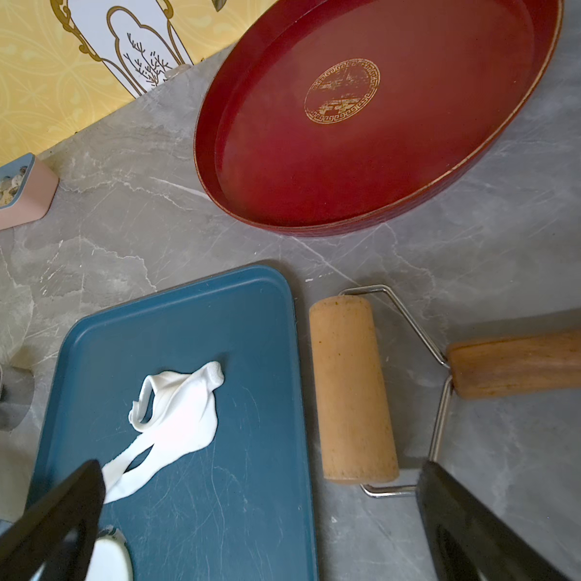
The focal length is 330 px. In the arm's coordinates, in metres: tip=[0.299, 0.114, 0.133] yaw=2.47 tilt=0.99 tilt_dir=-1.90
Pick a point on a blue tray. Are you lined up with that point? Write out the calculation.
Blue tray: pixel (217, 519)
Spot straight below the gripper: (336, 471)
Gap right in the image ≈ -0.092 m
Gap up in the image ≈ -0.030 m
Image right, in the arm's axes = (cos(yaw), sin(yaw)) = (cos(2.47), sin(2.47)) = (-0.783, 0.622)
Image up, in the arm's axes = (-sin(yaw), cos(yaw)) = (-0.622, -0.783)
Move = gap right * image right + gap up * image up = -0.092 * (-0.783, 0.622) + (-0.030) * (-0.622, -0.783) = (0.091, -0.034) m
Target = tip + move = (0.299, 0.114) + (0.091, -0.034) = (0.390, 0.080) m
Length of the move = sqrt(0.091^2 + (-0.034)^2) = 0.097 m
Lined up (within 0.02 m)? 0.097 >= 0.02, so no
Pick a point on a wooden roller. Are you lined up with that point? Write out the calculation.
Wooden roller: pixel (352, 392)
Spot straight below the gripper: (336, 471)
Gap right in the image ≈ 0.013 m
Gap up in the image ≈ 0.036 m
Image right, in the arm's axes = (cos(yaw), sin(yaw)) = (cos(2.47), sin(2.47)) = (-0.783, 0.622)
Image up, in the arm's axes = (-sin(yaw), cos(yaw)) = (-0.622, -0.783)
Move = gap right * image right + gap up * image up = 0.013 * (-0.783, 0.622) + 0.036 * (-0.622, -0.783) = (-0.033, -0.020) m
Target = tip + move = (0.299, 0.114) + (-0.033, -0.020) = (0.266, 0.094) m
Length of the move = sqrt((-0.033)^2 + (-0.020)^2) = 0.039 m
Lined up (within 0.02 m)? 0.039 >= 0.02, so no
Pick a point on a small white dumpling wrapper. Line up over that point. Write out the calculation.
Small white dumpling wrapper: pixel (178, 430)
Spot straight below the gripper: (336, 471)
Gap right in the image ≈ -0.127 m
Gap up in the image ≈ 0.023 m
Image right, in the arm's axes = (cos(yaw), sin(yaw)) = (cos(2.47), sin(2.47)) = (-0.783, 0.622)
Image up, in the arm's axes = (-sin(yaw), cos(yaw)) = (-0.622, -0.783)
Move = gap right * image right + gap up * image up = -0.127 * (-0.783, 0.622) + 0.023 * (-0.622, -0.783) = (0.085, -0.097) m
Target = tip + move = (0.299, 0.114) + (0.085, -0.097) = (0.384, 0.017) m
Length of the move = sqrt(0.085^2 + (-0.097)^2) = 0.129 m
Lined up to begin with (within 0.02 m)? 0.129 >= 0.02, so no
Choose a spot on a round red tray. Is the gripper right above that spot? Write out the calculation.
Round red tray: pixel (362, 98)
Spot straight below the gripper: (336, 471)
Gap right in the image ≈ 0.043 m
Gap up in the image ≈ 0.278 m
Image right, in the arm's axes = (cos(yaw), sin(yaw)) = (cos(2.47), sin(2.47)) = (-0.783, 0.622)
Image up, in the arm's axes = (-sin(yaw), cos(yaw)) = (-0.622, -0.783)
Move = gap right * image right + gap up * image up = 0.043 * (-0.783, 0.622) + 0.278 * (-0.622, -0.783) = (-0.207, -0.191) m
Target = tip + move = (0.299, 0.114) + (-0.207, -0.191) = (0.092, -0.077) m
Length of the move = sqrt((-0.207)^2 + (-0.191)^2) = 0.282 m
Lined up (within 0.02 m)? 0.282 >= 0.02, so no
